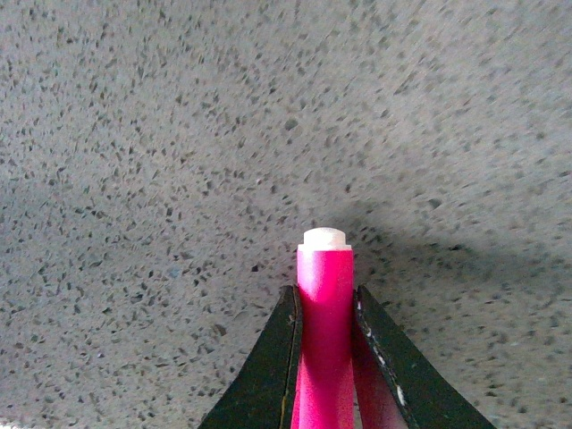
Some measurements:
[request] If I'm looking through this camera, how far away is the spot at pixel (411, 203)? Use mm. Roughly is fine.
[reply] 108
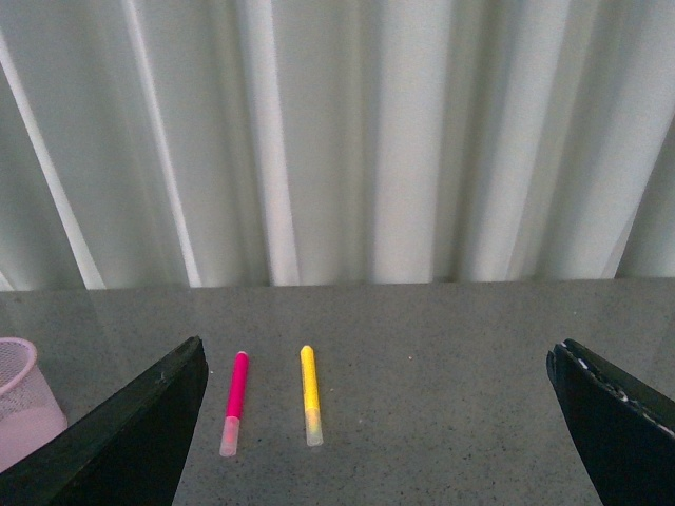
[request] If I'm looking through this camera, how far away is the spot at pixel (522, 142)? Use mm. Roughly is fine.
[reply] 547
